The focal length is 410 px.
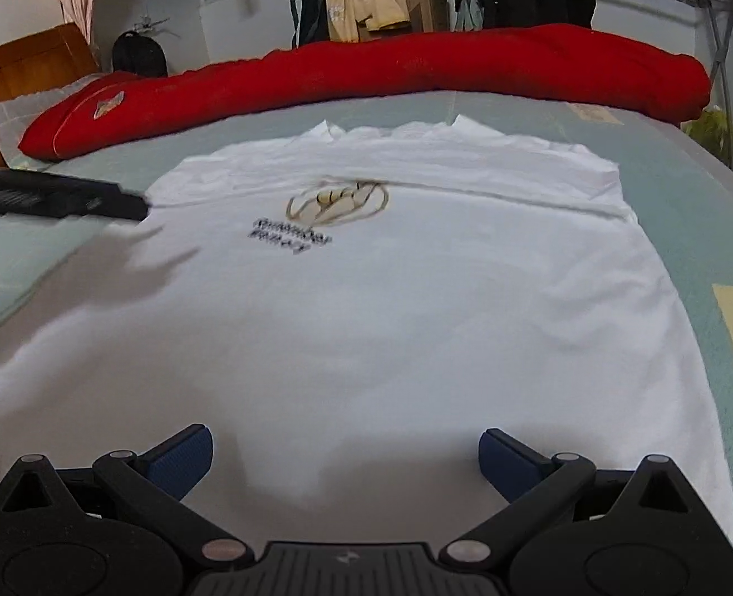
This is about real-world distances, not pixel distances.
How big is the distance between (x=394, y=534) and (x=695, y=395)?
0.506 feet

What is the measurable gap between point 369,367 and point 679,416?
0.148 m

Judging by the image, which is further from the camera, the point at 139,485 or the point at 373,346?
the point at 373,346

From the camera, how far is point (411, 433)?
0.514ft

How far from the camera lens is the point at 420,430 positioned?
0.514 feet

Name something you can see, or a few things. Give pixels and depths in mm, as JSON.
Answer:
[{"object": "bed", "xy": [696, 218], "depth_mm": 283}, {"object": "shirt", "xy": [389, 313], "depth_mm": 213}, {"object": "red quilt", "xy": [389, 74], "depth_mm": 683}]

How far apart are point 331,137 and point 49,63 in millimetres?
1532

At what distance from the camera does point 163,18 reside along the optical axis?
174.1cm

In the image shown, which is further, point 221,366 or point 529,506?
point 221,366

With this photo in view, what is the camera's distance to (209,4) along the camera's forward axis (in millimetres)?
1970

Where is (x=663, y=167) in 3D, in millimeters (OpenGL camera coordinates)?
(349, 161, -379)

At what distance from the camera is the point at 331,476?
14.5cm

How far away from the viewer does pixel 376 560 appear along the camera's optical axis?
5.4 centimetres

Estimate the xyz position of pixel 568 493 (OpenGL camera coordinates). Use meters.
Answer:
(0.043, -0.040, -0.073)

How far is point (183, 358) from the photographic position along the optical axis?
20.3 cm

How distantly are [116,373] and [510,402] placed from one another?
20.4 centimetres

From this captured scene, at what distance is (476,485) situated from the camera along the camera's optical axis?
0.443ft

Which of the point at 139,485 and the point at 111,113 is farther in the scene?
the point at 111,113
